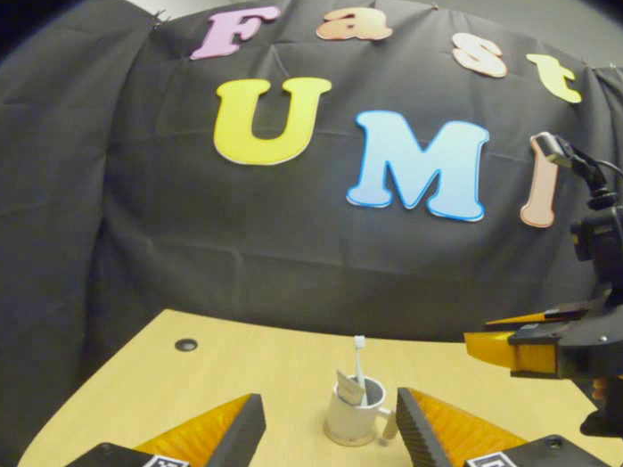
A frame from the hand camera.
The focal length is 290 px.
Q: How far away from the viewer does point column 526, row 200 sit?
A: Approx. 72.3 centimetres
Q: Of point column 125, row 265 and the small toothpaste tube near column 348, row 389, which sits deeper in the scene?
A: Point column 125, row 265
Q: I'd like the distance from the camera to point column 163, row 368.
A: Approx. 50.7 centimetres
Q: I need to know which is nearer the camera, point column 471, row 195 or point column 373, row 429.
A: Point column 373, row 429
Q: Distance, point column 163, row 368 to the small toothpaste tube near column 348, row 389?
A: Approx. 43.1 centimetres
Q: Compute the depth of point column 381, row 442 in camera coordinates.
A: Approx. 36.4 centimetres
